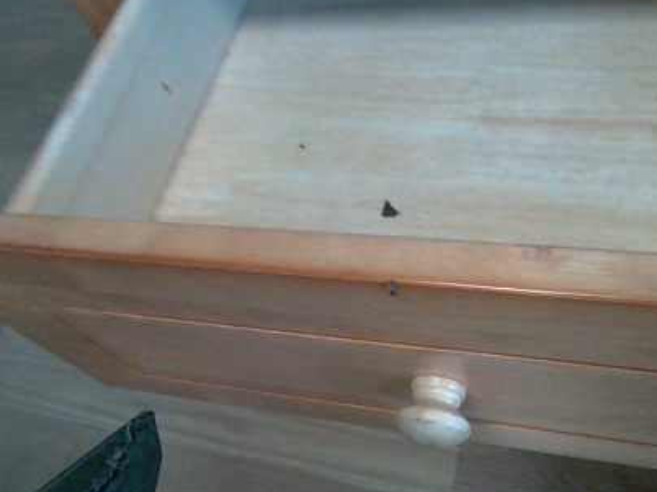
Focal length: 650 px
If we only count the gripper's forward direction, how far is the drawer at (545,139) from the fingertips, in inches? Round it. Approximately 9 in.
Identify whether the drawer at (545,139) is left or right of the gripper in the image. Right.
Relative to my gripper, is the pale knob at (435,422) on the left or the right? Right.
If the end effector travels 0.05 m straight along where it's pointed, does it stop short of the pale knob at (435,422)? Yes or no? Yes.
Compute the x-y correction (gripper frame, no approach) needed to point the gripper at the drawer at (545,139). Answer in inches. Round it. Right by 3 in, down by 1 in.
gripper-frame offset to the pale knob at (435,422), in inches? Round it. Right by 1 in, down by 3 in, forward by 3 in.
